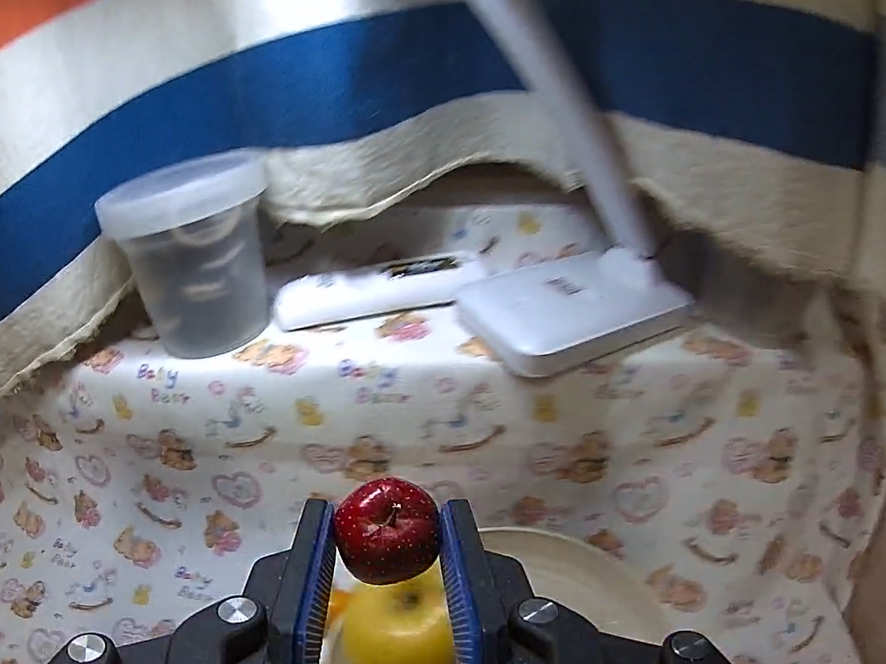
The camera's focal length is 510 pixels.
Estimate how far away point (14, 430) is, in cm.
34.2
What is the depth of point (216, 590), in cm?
31.6
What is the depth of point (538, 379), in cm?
26.0
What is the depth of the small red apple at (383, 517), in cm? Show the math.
Real size ≈ 2.5 cm
Endpoints: (371, 480), (405, 581)
Size in pixels = √((405 - 371)² + (581 - 480)²) = 107 px
Distance = focal length · real size / size in pixels = 510 · 2.5 / 107 = 11.9 cm
